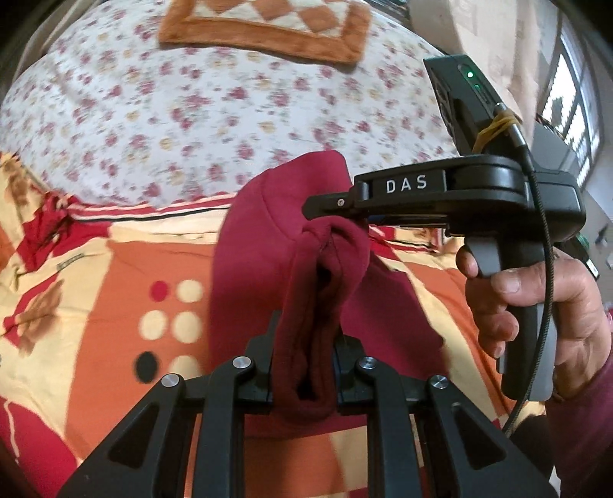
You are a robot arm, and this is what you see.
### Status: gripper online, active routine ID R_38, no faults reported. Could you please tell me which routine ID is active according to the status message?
The active routine ID is R_38.

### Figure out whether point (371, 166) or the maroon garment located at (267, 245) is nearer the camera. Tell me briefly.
It's the maroon garment located at (267, 245).

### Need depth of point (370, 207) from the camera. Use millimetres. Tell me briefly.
Around 96 mm.

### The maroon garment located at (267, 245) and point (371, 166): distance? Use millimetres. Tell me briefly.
Roughly 371 mm.

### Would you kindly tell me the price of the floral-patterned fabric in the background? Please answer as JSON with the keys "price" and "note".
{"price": null, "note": "The price can't be told from the photo."}

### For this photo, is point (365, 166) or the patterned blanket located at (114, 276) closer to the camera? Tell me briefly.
The patterned blanket located at (114, 276), by the look of it.

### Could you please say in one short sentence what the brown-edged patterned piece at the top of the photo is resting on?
It is resting on the white fabric with a floral pattern.

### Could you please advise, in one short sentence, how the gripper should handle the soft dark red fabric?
Pinch a fold of the fabric gently and lift it slowly so that it doesn't slip or snag.

